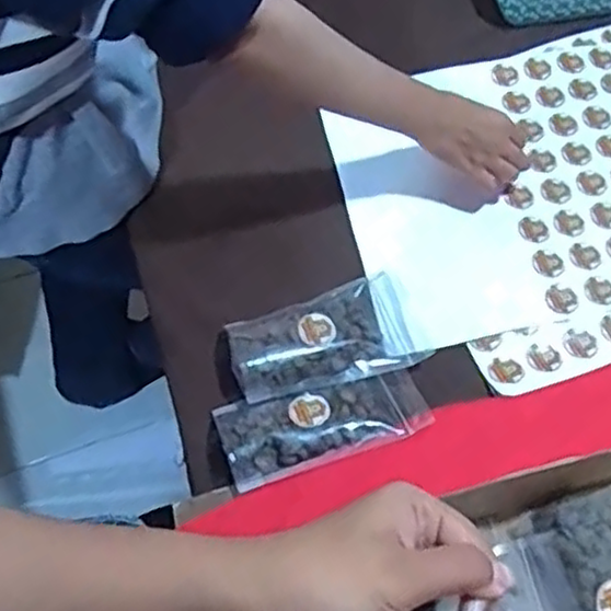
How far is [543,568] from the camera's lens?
0.541 meters

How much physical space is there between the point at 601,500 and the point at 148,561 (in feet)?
1.195

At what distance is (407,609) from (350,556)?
0.032m

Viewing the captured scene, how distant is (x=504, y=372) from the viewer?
68.1 cm

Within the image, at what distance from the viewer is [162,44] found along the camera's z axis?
0.484 meters

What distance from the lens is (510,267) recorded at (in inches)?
28.88

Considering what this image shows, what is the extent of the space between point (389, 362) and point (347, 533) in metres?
0.332

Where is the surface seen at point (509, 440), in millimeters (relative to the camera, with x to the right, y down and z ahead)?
(166, 108, 624)

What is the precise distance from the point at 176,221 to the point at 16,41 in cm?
24.5

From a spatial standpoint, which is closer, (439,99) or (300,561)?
(300,561)

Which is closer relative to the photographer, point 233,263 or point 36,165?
point 36,165

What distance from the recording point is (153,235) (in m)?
0.737

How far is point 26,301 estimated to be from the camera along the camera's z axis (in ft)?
5.268

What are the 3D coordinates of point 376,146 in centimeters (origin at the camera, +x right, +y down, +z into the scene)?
(7.3, -16.6, 77.5)

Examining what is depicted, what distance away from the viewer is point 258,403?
659mm

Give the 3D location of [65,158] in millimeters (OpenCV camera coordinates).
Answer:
(-215, -133, 674)

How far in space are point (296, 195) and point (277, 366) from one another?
0.190 meters

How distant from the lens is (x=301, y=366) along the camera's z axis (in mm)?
666

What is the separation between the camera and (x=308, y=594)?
341 mm

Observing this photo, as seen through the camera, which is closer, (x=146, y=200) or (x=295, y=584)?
(x=295, y=584)

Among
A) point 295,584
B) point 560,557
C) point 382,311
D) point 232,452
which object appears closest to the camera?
point 295,584

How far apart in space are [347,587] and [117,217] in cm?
49.7

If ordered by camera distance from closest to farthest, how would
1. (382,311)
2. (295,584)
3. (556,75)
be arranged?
(295,584)
(382,311)
(556,75)
